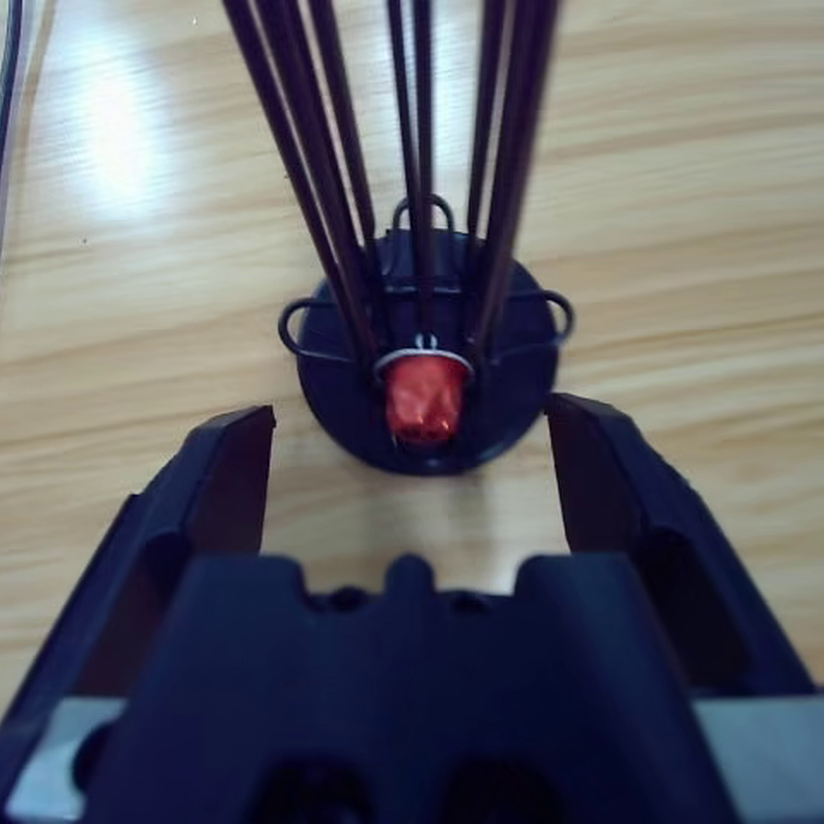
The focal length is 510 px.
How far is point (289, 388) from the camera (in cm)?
22.2
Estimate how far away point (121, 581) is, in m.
0.074
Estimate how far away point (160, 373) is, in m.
0.226
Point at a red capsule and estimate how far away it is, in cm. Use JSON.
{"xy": [424, 399], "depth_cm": 17.6}
